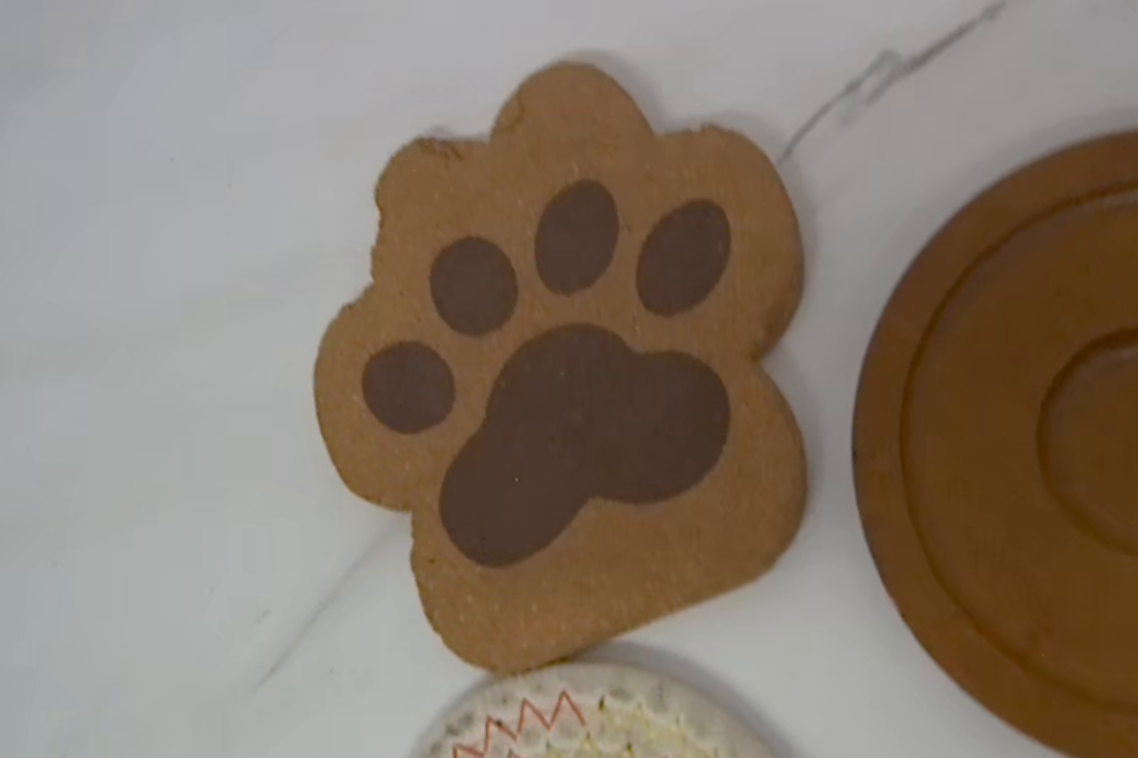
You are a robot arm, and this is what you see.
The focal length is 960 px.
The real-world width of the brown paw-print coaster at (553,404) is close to 11.5 cm.
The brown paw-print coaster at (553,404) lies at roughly 20.9 cm from the camera.
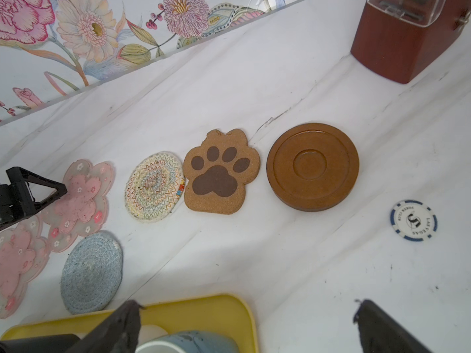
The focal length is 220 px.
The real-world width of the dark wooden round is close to 10.7 cm.
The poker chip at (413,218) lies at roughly 22.7 cm from the camera.
